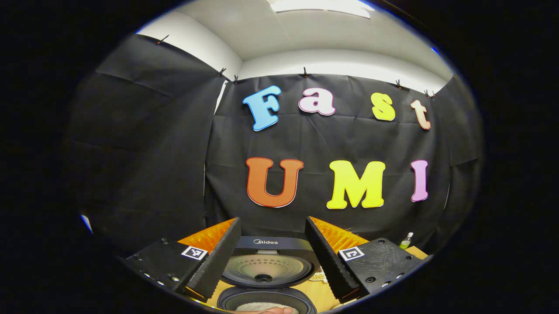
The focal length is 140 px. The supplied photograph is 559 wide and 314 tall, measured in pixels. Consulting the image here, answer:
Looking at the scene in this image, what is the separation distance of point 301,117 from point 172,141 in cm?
76.3

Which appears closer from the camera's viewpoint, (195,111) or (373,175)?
(373,175)

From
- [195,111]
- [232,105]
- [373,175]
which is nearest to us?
[373,175]

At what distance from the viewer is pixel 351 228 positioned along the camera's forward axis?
54.7 cm

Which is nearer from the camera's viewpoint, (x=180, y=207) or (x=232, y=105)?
(x=180, y=207)

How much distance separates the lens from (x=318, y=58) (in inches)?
38.87

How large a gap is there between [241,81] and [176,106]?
0.589 metres

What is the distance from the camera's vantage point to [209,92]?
2.702 feet

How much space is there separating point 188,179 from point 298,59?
60.75 inches

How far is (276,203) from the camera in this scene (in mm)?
671

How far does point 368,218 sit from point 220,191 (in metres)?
0.839

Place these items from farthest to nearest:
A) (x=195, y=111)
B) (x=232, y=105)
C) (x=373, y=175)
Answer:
(x=232, y=105) > (x=195, y=111) > (x=373, y=175)

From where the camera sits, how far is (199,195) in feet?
2.407

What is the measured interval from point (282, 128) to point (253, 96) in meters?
0.371

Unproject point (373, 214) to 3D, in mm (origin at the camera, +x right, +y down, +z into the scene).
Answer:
(495, 333, 534)

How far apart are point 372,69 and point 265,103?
1.040 metres

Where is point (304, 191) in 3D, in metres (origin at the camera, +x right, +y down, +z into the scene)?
(0.130, 0.188, 0.657)

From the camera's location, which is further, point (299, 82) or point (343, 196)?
point (299, 82)

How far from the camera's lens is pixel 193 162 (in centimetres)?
72.5

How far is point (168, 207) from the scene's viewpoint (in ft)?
1.779

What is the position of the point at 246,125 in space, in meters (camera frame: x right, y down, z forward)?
(-0.193, -0.233, 0.836)

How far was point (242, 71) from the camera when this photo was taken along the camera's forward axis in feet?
4.434

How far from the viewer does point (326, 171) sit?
661 mm
